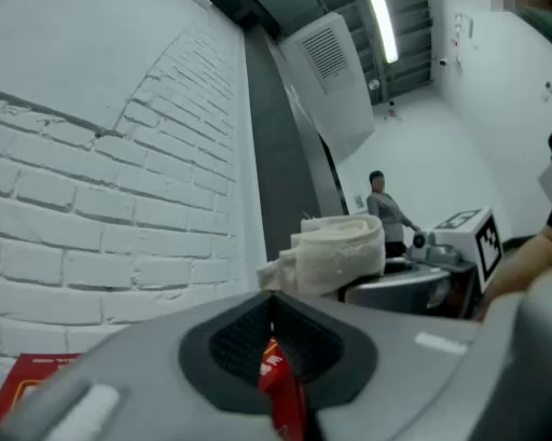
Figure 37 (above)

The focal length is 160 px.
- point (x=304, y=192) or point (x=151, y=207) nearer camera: Point (x=151, y=207)
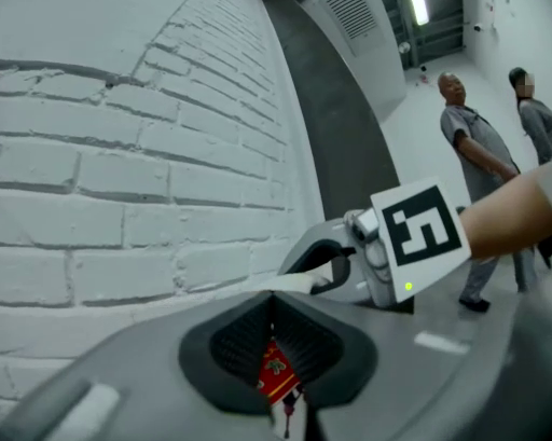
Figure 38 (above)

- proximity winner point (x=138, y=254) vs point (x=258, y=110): Point (x=138, y=254)
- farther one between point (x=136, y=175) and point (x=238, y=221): Point (x=238, y=221)
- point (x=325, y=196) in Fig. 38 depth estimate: 42.6 cm
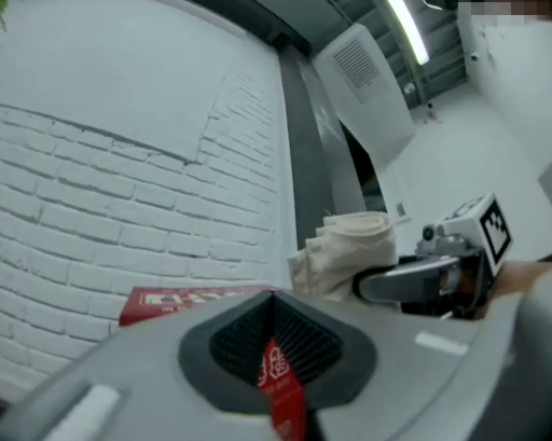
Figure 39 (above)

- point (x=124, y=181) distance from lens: 33.5 cm
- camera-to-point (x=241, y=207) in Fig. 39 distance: 58.3 cm
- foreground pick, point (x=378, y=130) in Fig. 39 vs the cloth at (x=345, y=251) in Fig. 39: The cloth at (x=345, y=251) in Fig. 39
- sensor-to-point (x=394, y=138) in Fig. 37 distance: 224.3 cm
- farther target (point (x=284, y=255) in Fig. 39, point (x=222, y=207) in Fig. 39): Point (x=284, y=255) in Fig. 39
